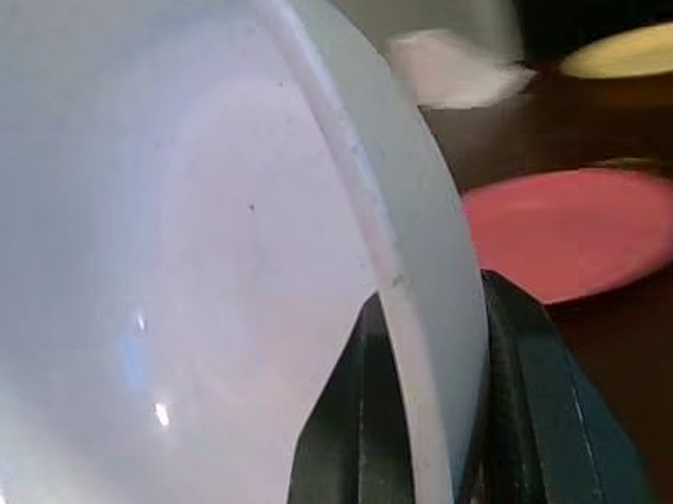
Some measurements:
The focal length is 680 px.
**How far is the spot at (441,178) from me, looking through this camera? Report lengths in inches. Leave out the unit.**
3.3

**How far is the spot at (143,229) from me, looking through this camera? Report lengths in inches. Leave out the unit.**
6.2

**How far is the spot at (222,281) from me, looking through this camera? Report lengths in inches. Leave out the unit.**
5.9

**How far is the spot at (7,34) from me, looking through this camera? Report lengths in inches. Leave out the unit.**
5.1

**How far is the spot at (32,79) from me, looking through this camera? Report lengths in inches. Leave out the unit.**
5.4

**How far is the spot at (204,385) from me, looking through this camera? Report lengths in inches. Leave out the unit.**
6.2

